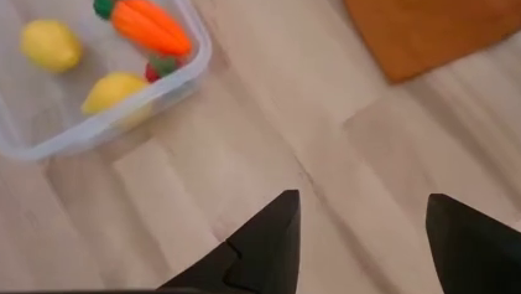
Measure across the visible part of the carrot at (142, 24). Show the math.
True span ≈ 3.6 cm
Edge pixels: (133, 41), (154, 4)
Apparent span = √((154 - 133)² + (41 - 4)²) = 43 px
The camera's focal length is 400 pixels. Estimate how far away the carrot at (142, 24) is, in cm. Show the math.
Distance = focal length × true span / apparent span = 400 × 3.6 / 43 = 33.5 cm
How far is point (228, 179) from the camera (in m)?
0.34
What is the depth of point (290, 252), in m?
0.09
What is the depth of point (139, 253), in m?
0.33
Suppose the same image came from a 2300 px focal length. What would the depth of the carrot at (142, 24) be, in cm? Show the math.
Distance = focal length × true span / apparent span = 2300 × 3.6 / 43 = 192.6 cm
